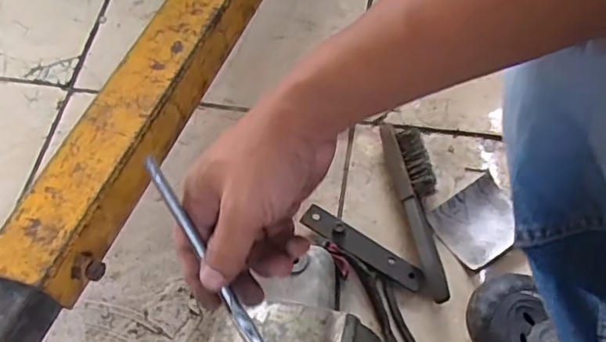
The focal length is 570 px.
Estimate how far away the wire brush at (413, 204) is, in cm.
70.2
